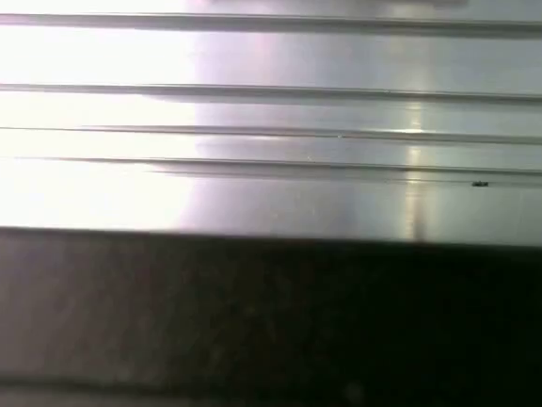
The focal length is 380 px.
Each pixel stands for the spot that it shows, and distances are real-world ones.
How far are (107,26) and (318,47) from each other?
116 millimetres

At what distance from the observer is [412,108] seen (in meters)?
0.199

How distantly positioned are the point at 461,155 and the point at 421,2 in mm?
85

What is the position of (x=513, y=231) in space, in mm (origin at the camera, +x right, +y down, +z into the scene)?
(125, 14, 192)

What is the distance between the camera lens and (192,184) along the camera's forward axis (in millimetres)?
200

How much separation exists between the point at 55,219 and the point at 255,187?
0.109 meters

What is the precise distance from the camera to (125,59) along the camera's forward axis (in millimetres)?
203

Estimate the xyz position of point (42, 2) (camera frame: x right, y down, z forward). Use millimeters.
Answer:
(-126, -111, 205)

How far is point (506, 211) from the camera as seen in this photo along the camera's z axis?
7.65 inches

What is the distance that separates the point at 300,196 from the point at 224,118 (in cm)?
5.8

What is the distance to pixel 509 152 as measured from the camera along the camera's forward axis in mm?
198

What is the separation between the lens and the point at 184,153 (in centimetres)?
20.1

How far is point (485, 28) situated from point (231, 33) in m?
0.136

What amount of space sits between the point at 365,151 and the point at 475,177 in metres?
0.060

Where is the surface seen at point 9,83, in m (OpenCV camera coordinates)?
(-0.143, -0.066, 0.203)

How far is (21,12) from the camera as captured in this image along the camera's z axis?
0.205 metres

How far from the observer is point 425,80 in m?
0.199

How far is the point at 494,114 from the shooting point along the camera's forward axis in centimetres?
19.8
